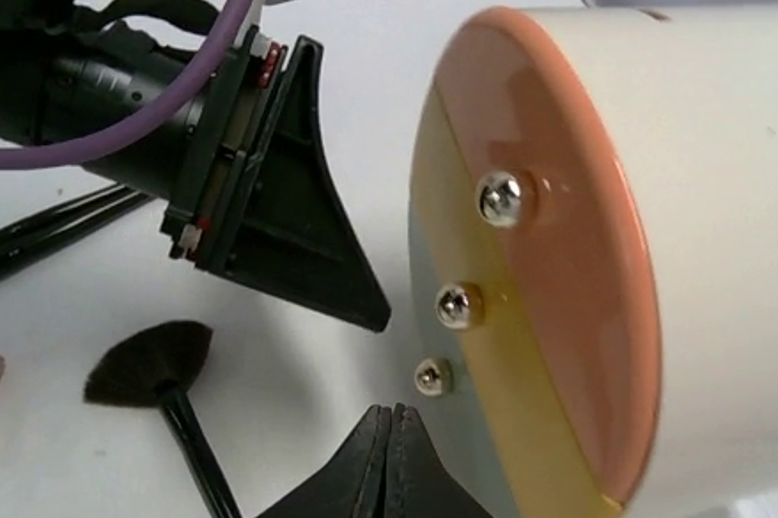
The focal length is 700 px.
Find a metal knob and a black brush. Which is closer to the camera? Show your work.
Metal knob: pixel (459, 306), depth ≈ 31.2 cm
Black brush: pixel (151, 371), depth ≈ 41.6 cm
Depths: 31.2 < 41.6
Closer to the camera: metal knob
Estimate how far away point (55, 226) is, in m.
0.457
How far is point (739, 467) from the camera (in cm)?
24.7
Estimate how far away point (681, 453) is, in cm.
22.5
